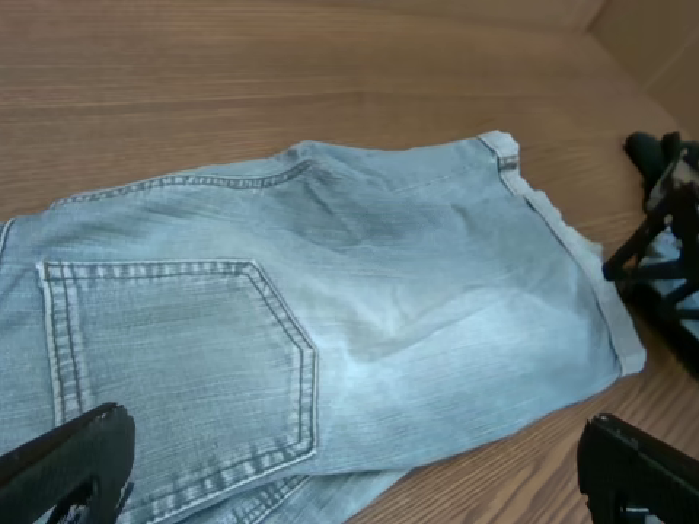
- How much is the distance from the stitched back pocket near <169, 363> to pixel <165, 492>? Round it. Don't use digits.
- six centimetres
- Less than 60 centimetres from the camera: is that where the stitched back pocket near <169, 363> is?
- yes
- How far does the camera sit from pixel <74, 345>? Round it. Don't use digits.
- twenty-two centimetres
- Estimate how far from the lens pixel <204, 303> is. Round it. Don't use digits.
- twenty-five centimetres
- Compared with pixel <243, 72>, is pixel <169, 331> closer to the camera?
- yes
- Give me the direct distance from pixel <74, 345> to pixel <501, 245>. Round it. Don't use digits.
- thirty-four centimetres
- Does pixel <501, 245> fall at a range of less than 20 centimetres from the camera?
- no
